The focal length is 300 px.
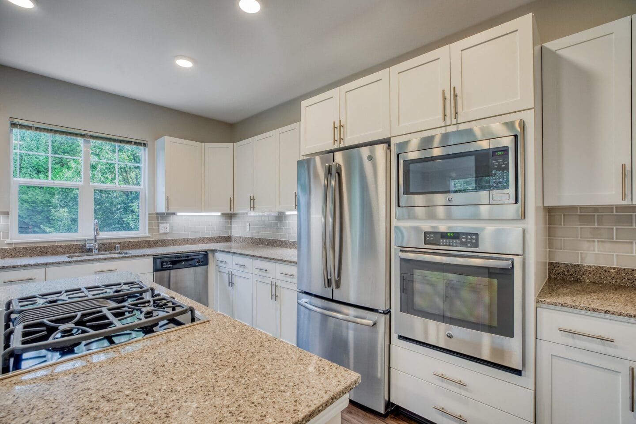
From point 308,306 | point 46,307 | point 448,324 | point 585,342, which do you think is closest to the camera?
point 46,307

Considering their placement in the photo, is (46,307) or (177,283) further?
(177,283)

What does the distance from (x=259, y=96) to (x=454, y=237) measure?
2768 millimetres

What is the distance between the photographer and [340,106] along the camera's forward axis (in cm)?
229

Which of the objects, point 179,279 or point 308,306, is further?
point 179,279

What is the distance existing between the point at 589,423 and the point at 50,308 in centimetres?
231

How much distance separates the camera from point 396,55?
2.65 meters

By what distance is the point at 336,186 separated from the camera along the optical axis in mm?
2117

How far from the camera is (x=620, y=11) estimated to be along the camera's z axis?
172cm

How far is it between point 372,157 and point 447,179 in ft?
1.60

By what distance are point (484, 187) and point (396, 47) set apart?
1563 mm

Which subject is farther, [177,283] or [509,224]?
[177,283]

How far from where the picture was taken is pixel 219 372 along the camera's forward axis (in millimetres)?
737

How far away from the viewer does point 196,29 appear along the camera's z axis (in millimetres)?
2225

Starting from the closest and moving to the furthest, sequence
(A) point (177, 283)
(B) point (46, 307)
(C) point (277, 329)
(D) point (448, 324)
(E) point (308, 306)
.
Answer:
(B) point (46, 307), (D) point (448, 324), (E) point (308, 306), (C) point (277, 329), (A) point (177, 283)

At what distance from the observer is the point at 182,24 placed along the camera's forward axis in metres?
2.17

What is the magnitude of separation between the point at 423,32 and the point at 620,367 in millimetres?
2334

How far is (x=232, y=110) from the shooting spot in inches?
156

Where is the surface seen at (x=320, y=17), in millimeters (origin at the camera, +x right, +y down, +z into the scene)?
(17, -1356, 2102)

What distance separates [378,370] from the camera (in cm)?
196

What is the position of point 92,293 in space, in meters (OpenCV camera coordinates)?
(-1.00, 0.36, 1.34)

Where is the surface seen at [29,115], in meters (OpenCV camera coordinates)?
(-2.81, -0.93, 2.93)

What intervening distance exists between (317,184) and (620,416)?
197cm
